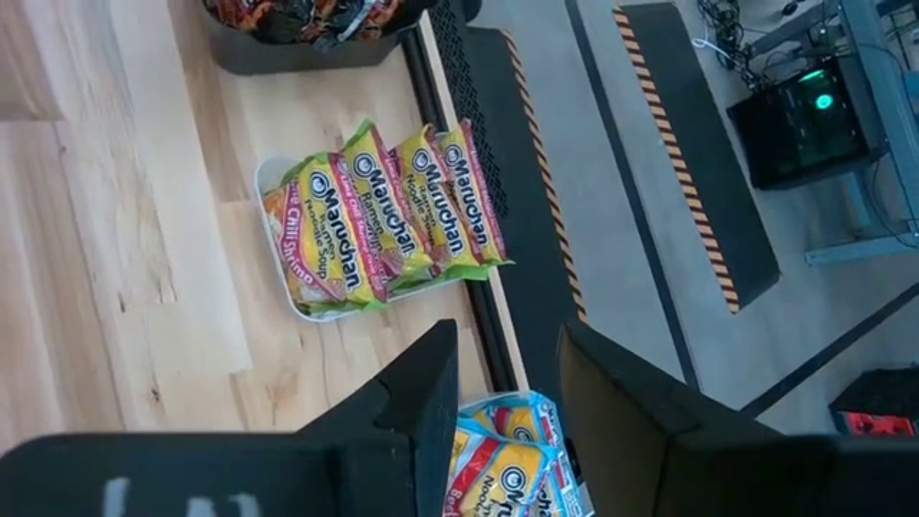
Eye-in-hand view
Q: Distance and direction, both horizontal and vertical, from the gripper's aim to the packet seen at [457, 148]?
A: Left by 2.0 cm, up by 0.4 cm.
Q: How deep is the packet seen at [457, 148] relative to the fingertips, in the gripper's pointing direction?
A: Approx. 33.3 cm.
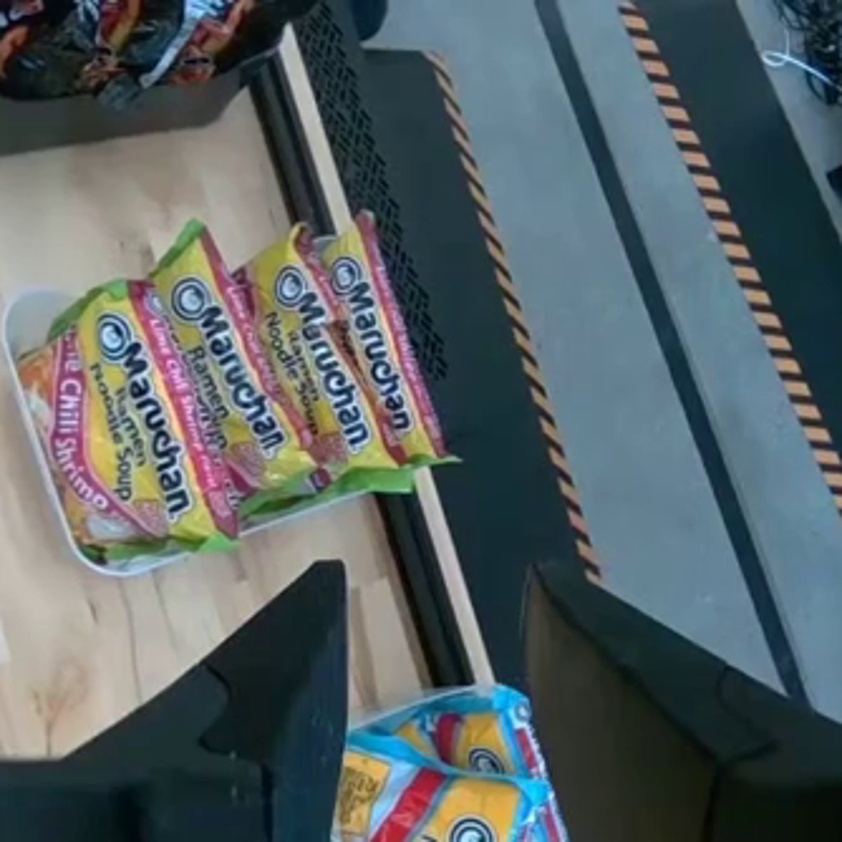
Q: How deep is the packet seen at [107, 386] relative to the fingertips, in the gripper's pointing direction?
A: Approx. 26.5 cm.
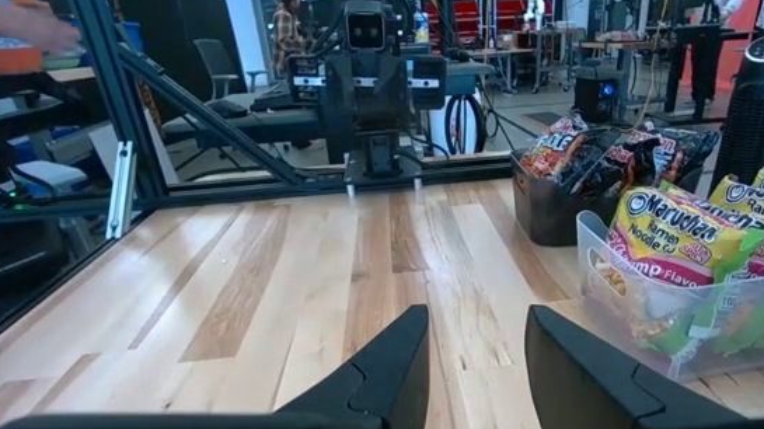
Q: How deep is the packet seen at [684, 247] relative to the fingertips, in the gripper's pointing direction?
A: Approx. 18.4 cm.
